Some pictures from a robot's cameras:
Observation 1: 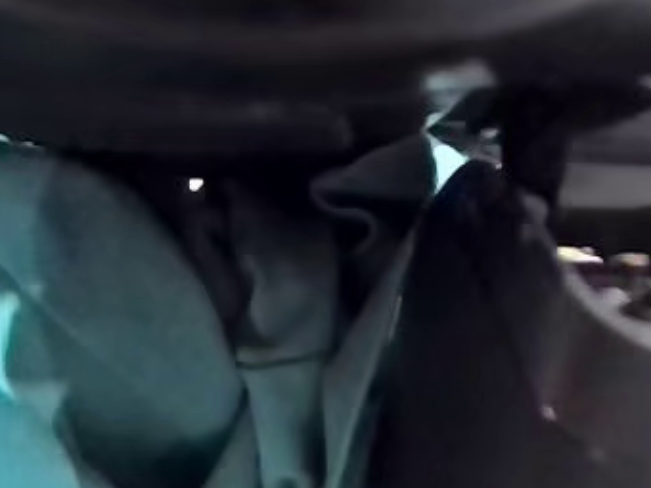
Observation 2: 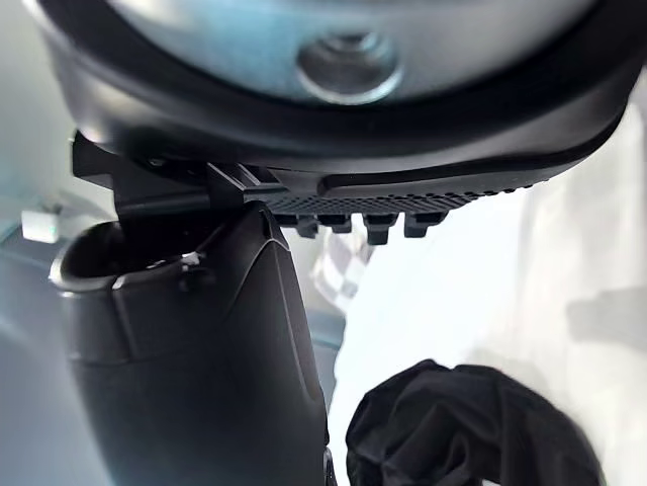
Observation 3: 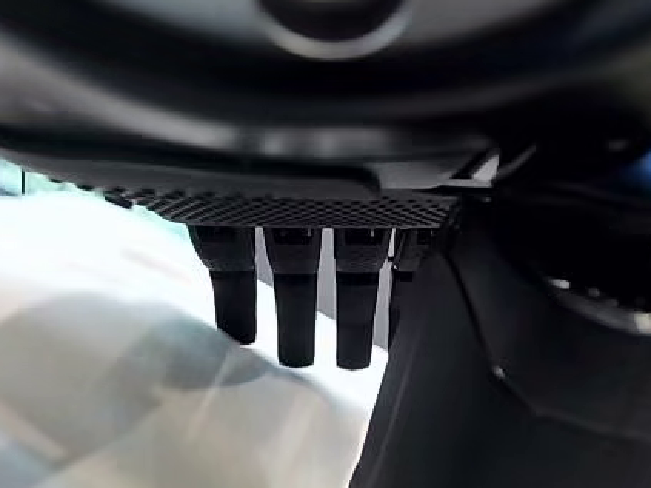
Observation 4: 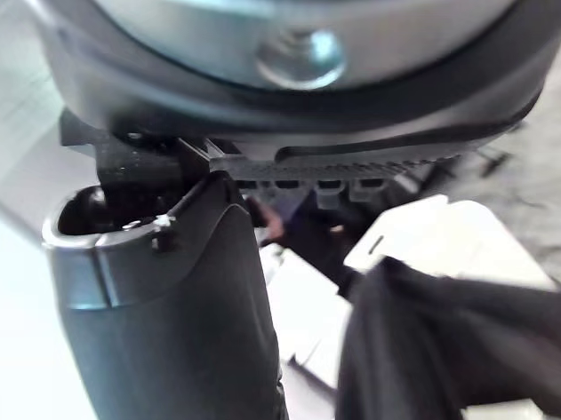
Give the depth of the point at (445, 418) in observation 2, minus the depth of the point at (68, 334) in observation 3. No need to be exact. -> 88 mm
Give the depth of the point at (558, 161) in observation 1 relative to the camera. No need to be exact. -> 55 mm
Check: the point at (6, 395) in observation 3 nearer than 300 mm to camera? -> yes
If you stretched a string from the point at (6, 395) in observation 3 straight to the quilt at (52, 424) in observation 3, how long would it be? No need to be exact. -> 15 mm
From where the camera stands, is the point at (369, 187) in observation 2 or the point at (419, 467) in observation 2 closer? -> the point at (369, 187) in observation 2
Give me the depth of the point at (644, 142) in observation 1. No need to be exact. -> 54 mm
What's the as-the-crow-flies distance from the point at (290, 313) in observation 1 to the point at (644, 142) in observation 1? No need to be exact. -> 42 mm
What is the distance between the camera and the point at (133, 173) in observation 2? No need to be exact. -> 59 mm
